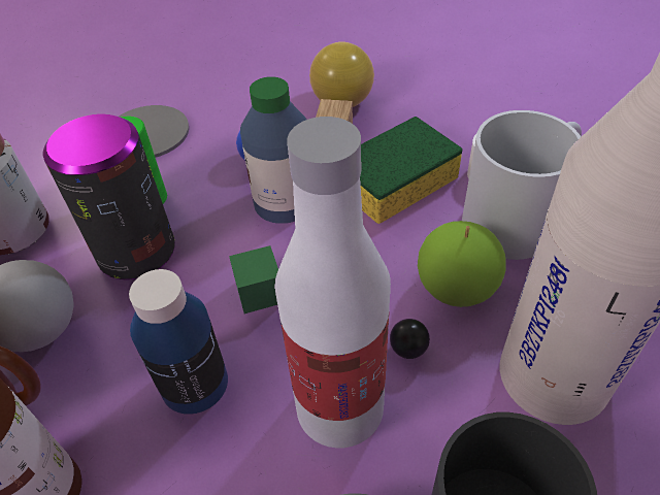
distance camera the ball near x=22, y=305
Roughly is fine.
Somewhere near 415 mm.

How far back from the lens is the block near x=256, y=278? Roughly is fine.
Somewhere near 453 mm.

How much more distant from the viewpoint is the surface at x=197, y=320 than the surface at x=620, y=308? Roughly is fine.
That's about 64 mm.

